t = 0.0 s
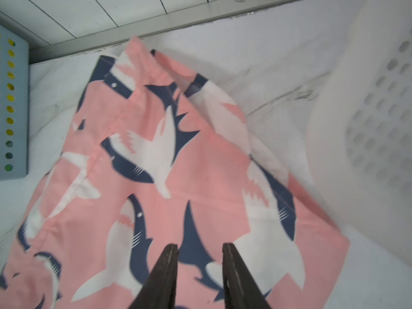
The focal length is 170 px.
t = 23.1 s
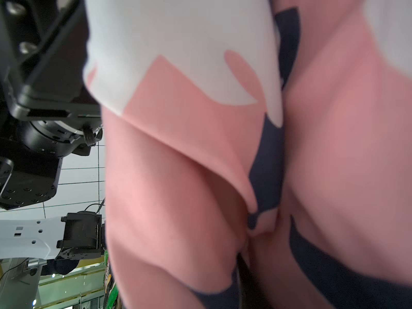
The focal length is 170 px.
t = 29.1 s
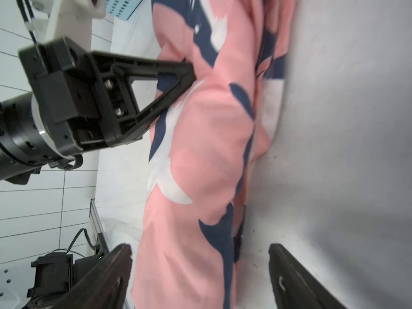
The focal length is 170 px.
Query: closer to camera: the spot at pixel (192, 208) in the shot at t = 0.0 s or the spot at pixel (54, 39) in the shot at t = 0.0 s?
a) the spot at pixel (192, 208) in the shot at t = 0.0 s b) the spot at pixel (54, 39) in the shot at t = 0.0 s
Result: a
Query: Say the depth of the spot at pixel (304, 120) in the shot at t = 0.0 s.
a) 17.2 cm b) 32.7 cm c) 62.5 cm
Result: a
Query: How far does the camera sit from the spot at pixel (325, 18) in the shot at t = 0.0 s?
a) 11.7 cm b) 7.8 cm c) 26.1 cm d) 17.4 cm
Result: d
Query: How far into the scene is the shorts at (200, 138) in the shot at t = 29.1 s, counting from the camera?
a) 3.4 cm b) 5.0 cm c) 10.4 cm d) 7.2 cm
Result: c
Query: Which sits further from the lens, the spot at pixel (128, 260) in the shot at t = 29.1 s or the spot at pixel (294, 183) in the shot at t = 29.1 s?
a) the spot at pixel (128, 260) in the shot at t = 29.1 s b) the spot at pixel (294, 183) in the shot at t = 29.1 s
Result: b
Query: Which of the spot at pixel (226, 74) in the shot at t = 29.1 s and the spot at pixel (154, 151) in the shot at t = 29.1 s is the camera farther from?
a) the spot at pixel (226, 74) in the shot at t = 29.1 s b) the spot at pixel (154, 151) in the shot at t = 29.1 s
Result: b
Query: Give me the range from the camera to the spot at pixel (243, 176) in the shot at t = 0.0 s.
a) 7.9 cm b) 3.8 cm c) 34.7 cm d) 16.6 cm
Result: d
